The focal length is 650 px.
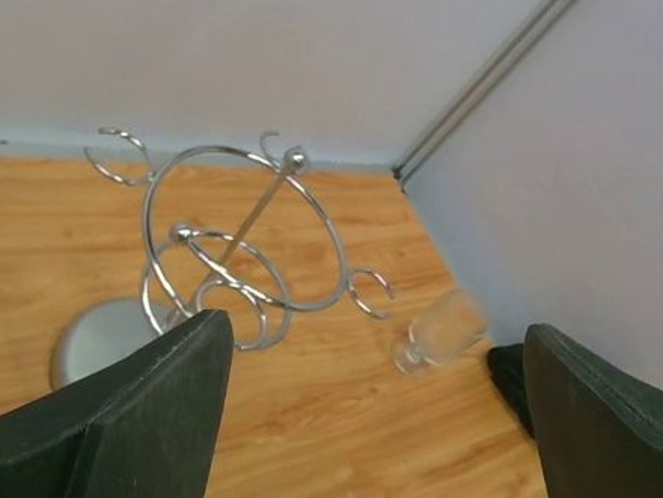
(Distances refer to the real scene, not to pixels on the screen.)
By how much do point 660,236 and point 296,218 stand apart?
0.479m

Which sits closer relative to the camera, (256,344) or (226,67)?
(256,344)

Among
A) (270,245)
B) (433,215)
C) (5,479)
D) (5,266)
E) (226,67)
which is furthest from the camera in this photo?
(433,215)

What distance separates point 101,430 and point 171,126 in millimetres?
745

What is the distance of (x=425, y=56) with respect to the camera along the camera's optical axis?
35.27 inches

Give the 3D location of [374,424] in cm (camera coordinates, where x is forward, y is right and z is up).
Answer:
(72.1, 4.9, -19.5)

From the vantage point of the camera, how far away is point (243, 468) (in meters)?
0.604

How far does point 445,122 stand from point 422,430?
1.681ft

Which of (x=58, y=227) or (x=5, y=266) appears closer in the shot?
(x=5, y=266)

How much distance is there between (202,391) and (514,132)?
91.5 centimetres

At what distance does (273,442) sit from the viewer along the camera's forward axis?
637mm

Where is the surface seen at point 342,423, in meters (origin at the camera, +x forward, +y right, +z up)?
(0.700, 0.013, -0.187)

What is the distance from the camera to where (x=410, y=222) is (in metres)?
1.008

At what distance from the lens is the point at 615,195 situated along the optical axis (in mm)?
861

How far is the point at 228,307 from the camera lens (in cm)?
70.9

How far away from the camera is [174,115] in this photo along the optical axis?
0.778 meters

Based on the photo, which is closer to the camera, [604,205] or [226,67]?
[226,67]

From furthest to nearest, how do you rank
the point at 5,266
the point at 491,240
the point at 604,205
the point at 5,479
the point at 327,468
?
the point at 491,240 > the point at 604,205 > the point at 327,468 > the point at 5,266 > the point at 5,479

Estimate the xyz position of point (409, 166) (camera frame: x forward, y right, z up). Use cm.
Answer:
(110.1, 13.3, 13.9)

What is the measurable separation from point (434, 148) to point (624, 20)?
1.150 feet

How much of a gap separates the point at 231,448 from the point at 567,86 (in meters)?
0.664

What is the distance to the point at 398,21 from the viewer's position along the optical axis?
2.668 ft

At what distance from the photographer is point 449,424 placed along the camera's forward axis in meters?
0.786
